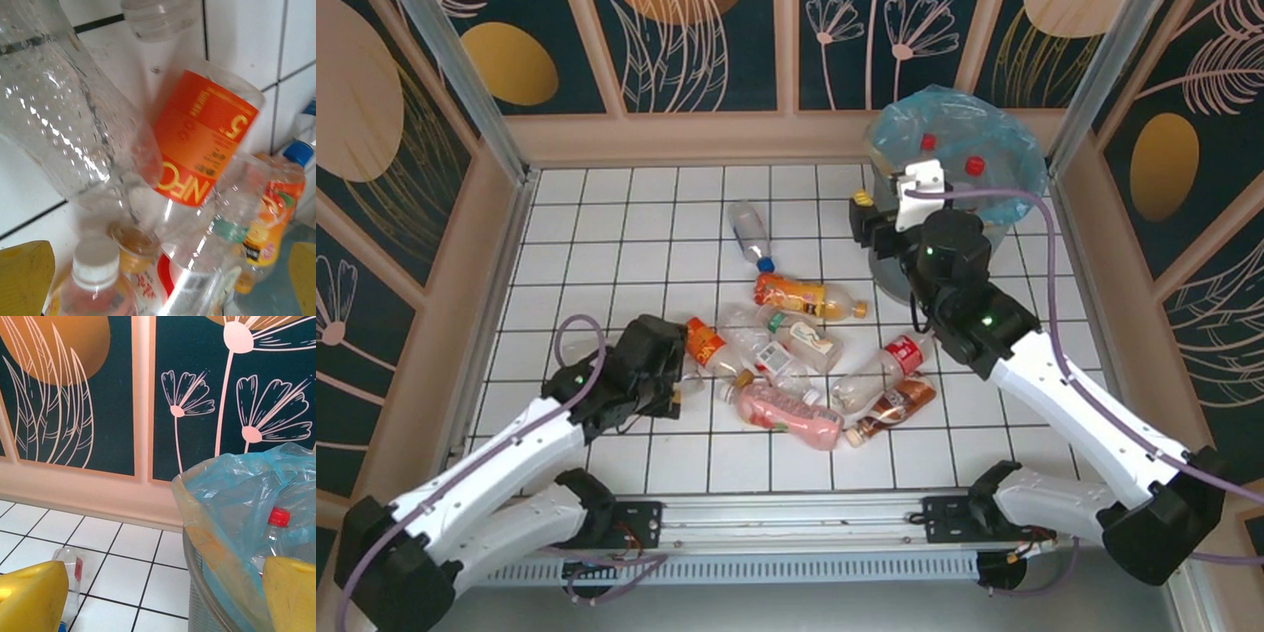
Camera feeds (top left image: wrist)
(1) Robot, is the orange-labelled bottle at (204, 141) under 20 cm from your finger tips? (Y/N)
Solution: Y
